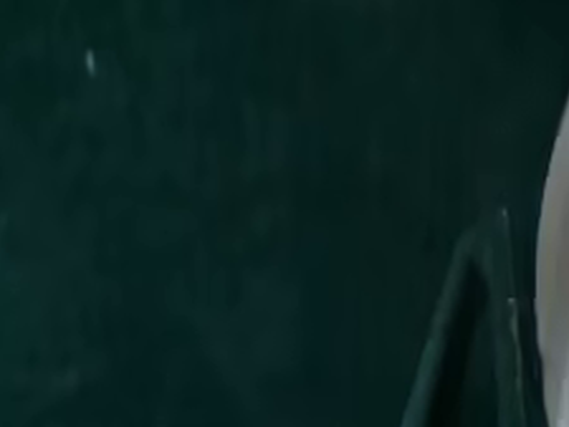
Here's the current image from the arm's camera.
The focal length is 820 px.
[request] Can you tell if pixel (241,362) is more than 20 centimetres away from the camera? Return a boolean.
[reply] False
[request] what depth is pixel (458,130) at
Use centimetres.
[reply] The depth is 14.3 centimetres.
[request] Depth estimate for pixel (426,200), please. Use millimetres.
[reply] It's 147 millimetres away.
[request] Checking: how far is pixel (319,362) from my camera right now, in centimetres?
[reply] 15.7 centimetres or so.
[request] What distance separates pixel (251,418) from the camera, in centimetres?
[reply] 16.1 centimetres or so.
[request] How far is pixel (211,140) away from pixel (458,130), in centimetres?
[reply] Around 4.3 centimetres.
